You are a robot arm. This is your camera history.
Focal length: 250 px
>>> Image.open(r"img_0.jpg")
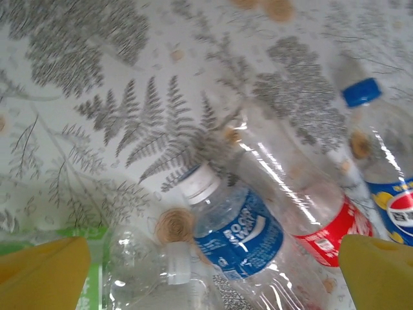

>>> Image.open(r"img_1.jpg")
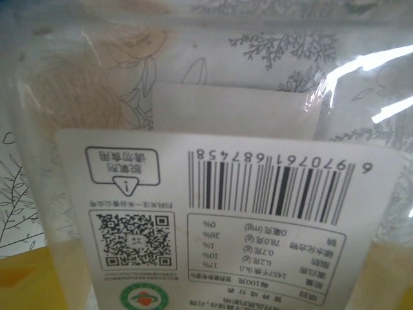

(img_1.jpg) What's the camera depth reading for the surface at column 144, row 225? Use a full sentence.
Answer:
Looking through the camera, the surface at column 144, row 225 is about 6.1 cm away.
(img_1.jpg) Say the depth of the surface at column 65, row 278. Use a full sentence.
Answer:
The estimated depth of the surface at column 65, row 278 from the camera is 7.2 cm.
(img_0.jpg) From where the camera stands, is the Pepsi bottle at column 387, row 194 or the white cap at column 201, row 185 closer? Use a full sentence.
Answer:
Comparing the Pepsi bottle at column 387, row 194 and the white cap at column 201, row 185, the smaller distance from the camera belongs to the white cap.
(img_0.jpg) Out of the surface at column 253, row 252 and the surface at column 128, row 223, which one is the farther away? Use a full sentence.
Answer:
When the surface at column 253, row 252 and the surface at column 128, row 223 are compared by camera distance, the farther is the surface at column 128, row 223.
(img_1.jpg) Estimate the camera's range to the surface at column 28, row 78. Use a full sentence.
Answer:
The surface at column 28, row 78 is at a depth of 9.7 cm.
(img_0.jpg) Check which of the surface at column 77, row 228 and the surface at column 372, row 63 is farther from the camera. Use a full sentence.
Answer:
Depth comparison of the surface at column 77, row 228 and the surface at column 372, row 63: the farther is the surface at column 372, row 63.
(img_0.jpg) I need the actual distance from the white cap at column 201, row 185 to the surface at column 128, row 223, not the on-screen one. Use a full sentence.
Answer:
The vector from the white cap at column 201, row 185 to the surface at column 128, row 223 has a length of 8.1 cm.
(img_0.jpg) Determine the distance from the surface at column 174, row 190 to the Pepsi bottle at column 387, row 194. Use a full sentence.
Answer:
A string stretched from the surface at column 174, row 190 to the Pepsi bottle at column 387, row 194 would measure 20.5 cm.
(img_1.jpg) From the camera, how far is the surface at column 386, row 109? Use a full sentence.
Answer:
Along the camera's viewing axis, the surface at column 386, row 109 is 9.1 cm out.
